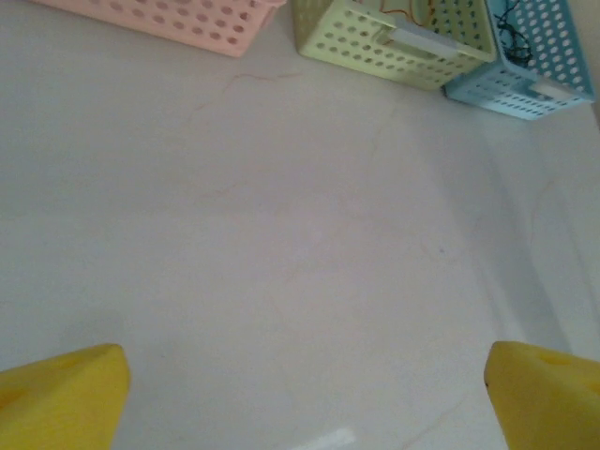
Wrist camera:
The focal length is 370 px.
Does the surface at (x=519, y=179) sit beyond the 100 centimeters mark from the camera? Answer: No.
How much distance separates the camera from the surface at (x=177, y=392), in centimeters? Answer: 24.5 centimeters.
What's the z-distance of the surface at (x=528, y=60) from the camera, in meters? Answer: 0.548 meters.
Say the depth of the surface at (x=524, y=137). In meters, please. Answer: 0.536 meters.
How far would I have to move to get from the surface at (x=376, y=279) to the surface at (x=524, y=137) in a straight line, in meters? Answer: 0.367 meters.
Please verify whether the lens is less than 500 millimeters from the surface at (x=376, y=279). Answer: Yes.
